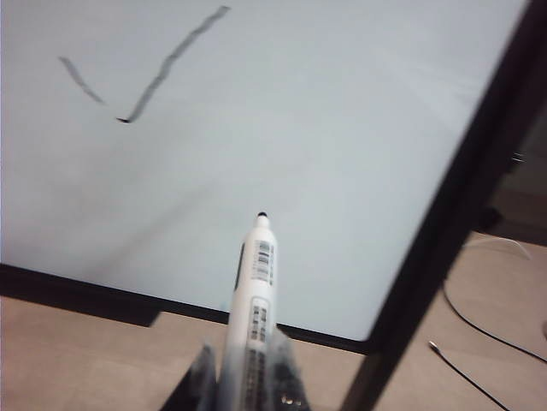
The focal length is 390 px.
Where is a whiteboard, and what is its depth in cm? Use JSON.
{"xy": [299, 129], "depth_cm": 29.6}
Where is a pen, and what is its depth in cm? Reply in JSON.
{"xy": [255, 292], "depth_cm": 11.7}
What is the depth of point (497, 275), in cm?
184.5
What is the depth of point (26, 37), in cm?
28.8
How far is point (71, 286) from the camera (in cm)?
39.1
